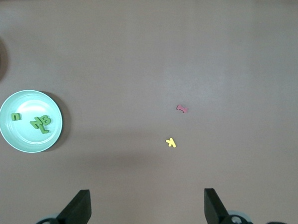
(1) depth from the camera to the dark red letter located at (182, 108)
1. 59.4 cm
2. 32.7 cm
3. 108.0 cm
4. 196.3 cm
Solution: 1
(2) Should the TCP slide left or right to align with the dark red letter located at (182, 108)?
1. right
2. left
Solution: 1
